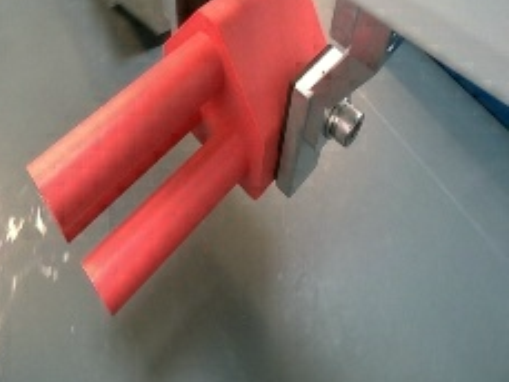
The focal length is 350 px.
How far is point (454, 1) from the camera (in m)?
0.06
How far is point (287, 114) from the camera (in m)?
0.12
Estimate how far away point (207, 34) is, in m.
0.12
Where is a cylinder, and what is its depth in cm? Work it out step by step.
Pixel: (87, 169)
Opposite edges: (48, 203), (221, 65)
Size in the image = √((221 - 48)² + (203 - 65)²) = 221 px
Physical size ≈ 6.3 cm
Distance = focal length · physical size / size in the image = 350 · 6.3 / 221 = 10.0 cm
